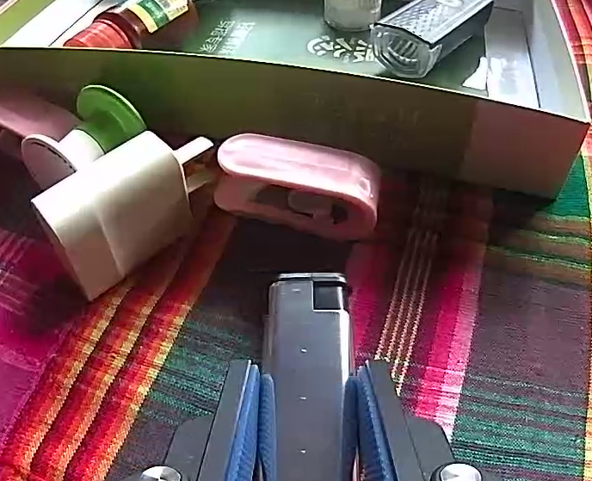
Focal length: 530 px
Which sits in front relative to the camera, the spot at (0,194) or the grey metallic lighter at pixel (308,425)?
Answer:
grey metallic lighter at pixel (308,425)
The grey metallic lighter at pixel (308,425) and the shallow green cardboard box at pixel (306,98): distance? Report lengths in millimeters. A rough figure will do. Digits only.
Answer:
99
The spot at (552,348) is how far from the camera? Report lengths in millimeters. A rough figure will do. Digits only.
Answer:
132
